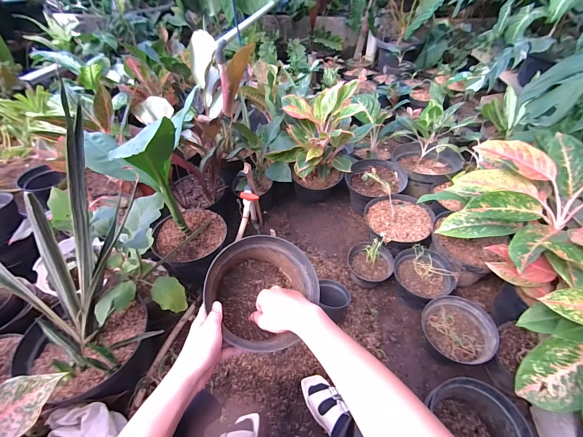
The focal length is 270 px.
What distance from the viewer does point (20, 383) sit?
0.475 m

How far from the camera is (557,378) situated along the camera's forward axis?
55.3 centimetres

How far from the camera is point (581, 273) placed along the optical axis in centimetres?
54.0

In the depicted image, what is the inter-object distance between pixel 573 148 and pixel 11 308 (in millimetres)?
1536

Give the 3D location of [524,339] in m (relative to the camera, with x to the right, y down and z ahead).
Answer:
(0.605, 0.316, 0.714)

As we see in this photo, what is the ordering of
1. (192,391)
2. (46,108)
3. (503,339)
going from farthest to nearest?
(46,108) → (503,339) → (192,391)

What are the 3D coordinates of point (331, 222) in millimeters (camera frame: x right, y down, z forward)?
(181, 17, 1236)

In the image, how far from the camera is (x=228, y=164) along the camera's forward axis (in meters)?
1.163

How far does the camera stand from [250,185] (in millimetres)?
1021

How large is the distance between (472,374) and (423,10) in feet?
8.433

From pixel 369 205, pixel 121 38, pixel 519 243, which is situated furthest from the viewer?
pixel 121 38

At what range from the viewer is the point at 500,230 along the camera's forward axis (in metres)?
0.724

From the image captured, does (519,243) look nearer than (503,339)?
Yes

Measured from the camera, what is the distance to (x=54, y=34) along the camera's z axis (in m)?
1.948

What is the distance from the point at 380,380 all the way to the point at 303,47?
8.083 ft

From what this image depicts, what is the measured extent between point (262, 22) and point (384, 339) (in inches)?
101.57

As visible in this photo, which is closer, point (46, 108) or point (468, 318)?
point (468, 318)

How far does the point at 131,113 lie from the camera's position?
1093 mm

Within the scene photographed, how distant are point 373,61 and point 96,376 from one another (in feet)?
9.415

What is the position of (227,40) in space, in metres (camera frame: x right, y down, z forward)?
(-0.283, -0.793, 1.221)

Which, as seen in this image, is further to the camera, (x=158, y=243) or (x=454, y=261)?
(x=158, y=243)

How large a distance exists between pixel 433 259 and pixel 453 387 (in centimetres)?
38.7

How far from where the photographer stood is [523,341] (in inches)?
27.89
